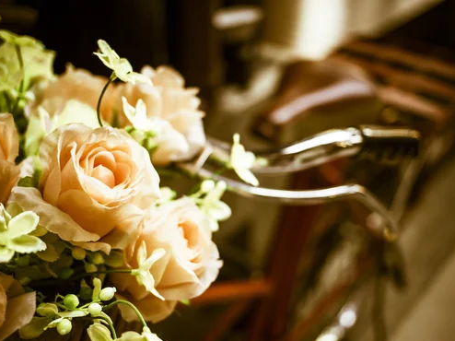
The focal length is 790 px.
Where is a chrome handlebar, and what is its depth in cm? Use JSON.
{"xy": [314, 158], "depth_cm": 66.8}
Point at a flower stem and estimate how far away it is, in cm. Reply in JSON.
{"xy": [21, 81], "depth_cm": 56.4}
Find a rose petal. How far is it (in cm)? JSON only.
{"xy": [51, 216], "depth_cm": 46.7}
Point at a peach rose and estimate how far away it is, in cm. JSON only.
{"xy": [88, 183], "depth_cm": 47.3}
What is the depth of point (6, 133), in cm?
50.8
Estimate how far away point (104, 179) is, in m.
0.483
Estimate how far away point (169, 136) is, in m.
0.543
